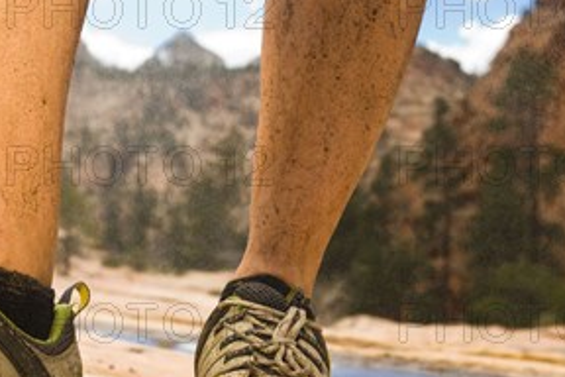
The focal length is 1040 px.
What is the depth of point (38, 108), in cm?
61.1
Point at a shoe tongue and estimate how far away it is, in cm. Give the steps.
Location: (269, 293)
Endpoints: (224, 287), (310, 301)
Apparent span = √((310 − 224)² + (301 − 287)²) = 87 px
Actual span ≈ 6.4 cm
Distance from the camera = focal length × actual span / apparent span = 1040 × 6.4 / 87 = 76.5 cm
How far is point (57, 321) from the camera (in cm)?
66.5
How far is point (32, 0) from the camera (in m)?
0.609
